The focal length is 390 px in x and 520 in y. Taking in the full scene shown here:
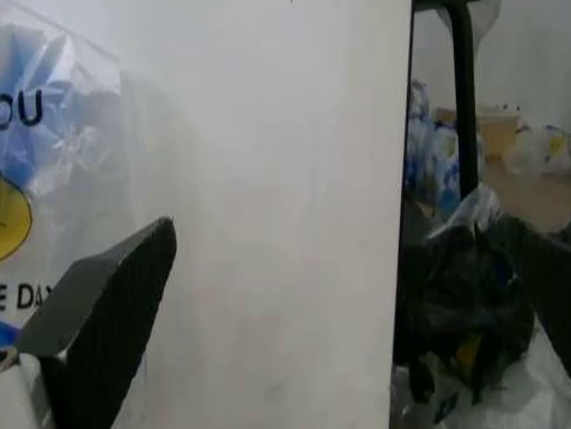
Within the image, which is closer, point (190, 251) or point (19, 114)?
point (19, 114)

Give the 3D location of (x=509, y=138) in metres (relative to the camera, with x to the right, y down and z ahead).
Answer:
(1.278, -0.325, 2.174)

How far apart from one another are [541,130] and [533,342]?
78.32 inches

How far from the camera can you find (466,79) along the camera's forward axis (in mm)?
748

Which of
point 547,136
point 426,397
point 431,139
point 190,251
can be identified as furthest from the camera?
point 547,136

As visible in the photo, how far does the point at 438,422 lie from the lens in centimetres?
59.6

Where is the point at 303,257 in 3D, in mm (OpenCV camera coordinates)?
(24, 41, 504)

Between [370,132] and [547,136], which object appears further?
[547,136]

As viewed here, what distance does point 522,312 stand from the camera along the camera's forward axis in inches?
21.04

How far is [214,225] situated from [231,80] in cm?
13.0

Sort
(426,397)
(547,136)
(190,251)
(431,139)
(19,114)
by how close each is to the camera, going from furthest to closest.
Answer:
(547,136), (431,139), (426,397), (190,251), (19,114)

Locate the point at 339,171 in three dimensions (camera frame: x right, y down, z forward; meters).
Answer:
(0.068, -0.040, 0.491)

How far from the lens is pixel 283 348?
0.525m

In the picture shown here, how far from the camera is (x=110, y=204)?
1.354 ft

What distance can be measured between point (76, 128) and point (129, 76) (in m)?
0.072

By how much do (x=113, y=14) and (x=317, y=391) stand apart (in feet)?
1.425

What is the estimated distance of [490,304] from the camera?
1.842 feet

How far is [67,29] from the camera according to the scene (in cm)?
41.0

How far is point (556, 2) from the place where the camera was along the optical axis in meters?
2.180

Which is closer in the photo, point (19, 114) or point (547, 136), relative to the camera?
point (19, 114)

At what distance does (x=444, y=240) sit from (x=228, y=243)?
39.0 centimetres

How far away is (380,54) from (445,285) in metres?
0.298

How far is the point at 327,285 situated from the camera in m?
0.518
